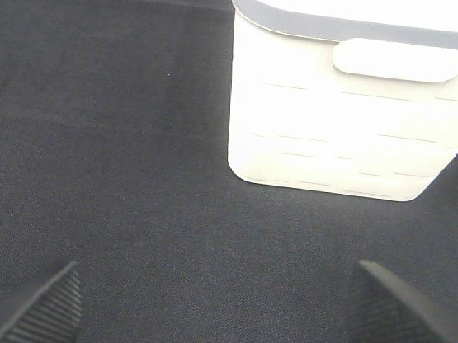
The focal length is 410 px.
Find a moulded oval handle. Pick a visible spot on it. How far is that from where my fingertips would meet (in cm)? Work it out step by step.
Where the fingertips would meet: pixel (215, 290), depth: about 12.0 cm
Moulded oval handle: pixel (398, 60), depth: about 29.2 cm
Forward = object depth - fingertip depth = 29.2 - 12.0 = 17.2 cm
Right of the fingertips: about 12.9 cm
Down from the fingertips: about -11.8 cm
Total distance = sqrt(forward^2 + right^2 + down^2) = sqrt(17.2^2 + 12.9^2 + (-11.8)^2) = 24.5 cm
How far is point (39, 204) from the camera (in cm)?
41.8
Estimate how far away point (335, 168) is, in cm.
41.6
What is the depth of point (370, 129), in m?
0.365
